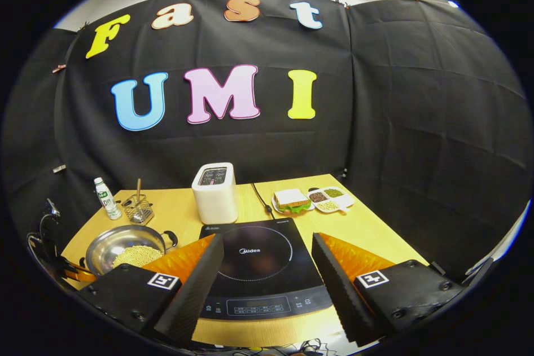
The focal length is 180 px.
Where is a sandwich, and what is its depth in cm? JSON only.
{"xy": [292, 201], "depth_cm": 59.9}
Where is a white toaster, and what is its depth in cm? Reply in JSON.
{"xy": [214, 181], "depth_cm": 56.1}
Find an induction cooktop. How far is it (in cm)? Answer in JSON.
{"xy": [267, 287], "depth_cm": 26.7}
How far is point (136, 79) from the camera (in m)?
0.679
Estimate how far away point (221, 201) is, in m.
0.531
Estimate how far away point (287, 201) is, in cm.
60.8
